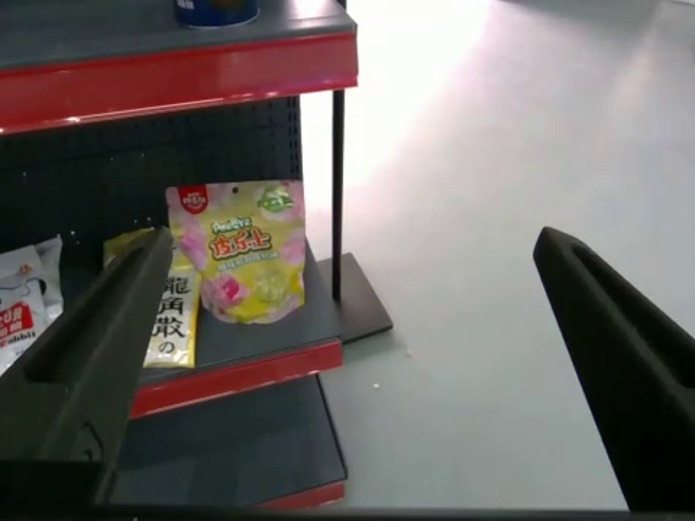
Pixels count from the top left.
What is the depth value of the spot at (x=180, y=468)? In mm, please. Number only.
925
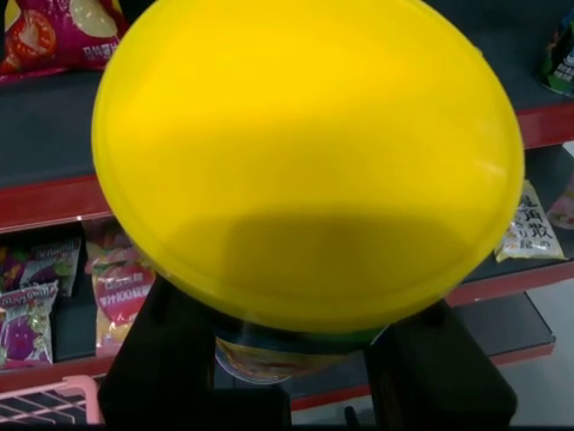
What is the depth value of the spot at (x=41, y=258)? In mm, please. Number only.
722
